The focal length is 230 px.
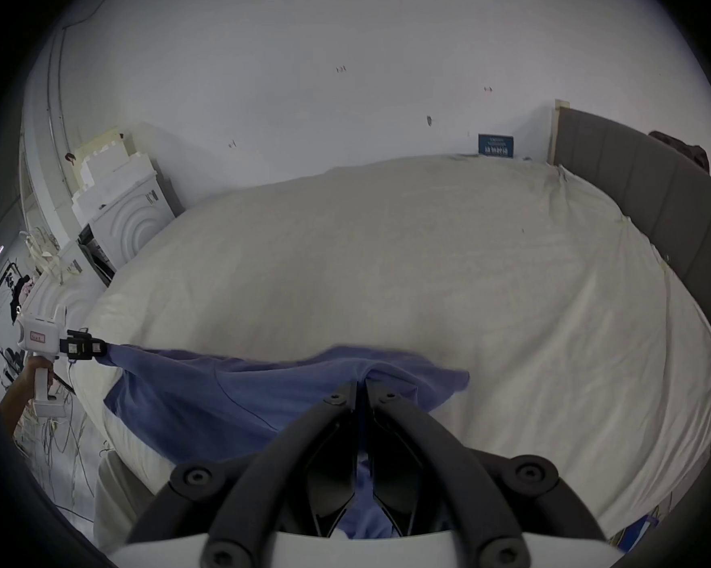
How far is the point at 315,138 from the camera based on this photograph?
3.010 ft

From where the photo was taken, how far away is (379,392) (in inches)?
3.54

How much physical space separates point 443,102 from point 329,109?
490mm

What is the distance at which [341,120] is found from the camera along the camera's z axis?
0.842m

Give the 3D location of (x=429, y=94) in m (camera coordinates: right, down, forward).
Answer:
(0.295, -0.784, 0.703)

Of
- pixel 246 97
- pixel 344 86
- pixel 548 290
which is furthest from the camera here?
pixel 246 97

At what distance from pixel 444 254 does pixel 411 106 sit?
78.4 centimetres

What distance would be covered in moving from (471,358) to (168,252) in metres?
0.985

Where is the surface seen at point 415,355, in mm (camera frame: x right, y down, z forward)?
(73, 88, 265)

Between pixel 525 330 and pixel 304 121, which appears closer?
pixel 525 330

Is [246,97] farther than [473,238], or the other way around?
[246,97]

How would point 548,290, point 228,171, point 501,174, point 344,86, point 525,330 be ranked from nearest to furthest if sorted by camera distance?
point 525,330
point 548,290
point 501,174
point 344,86
point 228,171

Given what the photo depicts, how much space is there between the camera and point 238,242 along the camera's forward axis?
1.924 feet

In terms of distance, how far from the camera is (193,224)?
0.842m

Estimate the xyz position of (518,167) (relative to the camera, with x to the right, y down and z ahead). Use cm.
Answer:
(60.0, -43.6, 63.7)

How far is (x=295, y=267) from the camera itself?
0.442m

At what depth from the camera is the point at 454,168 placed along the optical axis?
698mm

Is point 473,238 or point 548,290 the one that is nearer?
point 548,290

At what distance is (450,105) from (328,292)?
94.4 cm

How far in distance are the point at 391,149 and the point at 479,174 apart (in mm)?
446

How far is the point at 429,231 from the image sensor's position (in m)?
0.446

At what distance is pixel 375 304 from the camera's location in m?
0.342

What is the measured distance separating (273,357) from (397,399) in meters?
0.267
